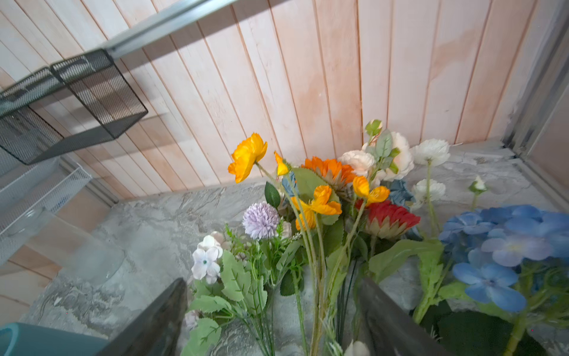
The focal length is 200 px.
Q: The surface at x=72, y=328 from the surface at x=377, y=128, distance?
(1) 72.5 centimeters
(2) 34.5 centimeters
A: (1)
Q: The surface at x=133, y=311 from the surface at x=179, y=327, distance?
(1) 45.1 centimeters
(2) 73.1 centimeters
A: (1)
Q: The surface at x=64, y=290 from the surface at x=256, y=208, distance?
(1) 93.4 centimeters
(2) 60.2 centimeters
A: (2)
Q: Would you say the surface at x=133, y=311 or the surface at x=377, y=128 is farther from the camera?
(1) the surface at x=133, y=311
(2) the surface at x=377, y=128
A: (1)
